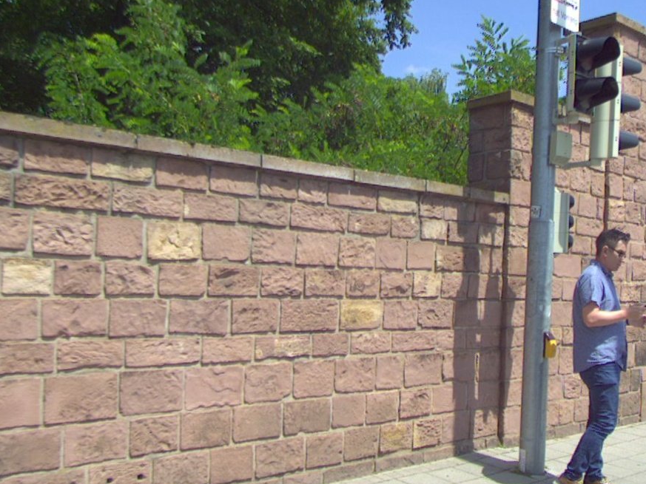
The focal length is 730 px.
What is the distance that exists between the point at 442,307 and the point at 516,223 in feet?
3.54

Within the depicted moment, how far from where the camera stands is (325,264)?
16.5ft

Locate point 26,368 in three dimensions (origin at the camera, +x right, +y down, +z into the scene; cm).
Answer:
(-152, 63, 379)

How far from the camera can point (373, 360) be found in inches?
207

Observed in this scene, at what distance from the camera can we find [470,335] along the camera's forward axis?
5956 mm

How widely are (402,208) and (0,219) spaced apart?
2.83 meters

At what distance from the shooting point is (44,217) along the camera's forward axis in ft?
12.7

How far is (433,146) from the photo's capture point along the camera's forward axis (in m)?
8.93

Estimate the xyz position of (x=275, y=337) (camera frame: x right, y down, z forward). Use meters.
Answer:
(-0.30, 0.60, 4.75)

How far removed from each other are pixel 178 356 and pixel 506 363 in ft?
10.1

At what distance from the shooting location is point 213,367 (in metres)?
4.45

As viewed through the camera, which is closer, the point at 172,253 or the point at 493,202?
the point at 172,253

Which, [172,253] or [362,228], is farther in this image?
[362,228]

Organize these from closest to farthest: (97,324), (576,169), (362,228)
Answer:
1. (97,324)
2. (362,228)
3. (576,169)

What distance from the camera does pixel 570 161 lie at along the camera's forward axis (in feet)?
18.7

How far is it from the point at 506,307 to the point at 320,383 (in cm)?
205

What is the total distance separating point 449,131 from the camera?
25.4 feet

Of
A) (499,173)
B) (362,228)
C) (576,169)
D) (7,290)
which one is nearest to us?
(7,290)

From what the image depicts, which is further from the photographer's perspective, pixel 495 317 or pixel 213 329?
pixel 495 317

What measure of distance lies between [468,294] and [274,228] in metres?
1.96

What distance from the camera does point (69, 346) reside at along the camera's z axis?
391cm

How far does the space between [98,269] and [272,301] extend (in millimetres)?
1172

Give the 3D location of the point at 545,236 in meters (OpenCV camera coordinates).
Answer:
(1.66, -0.04, 5.44)
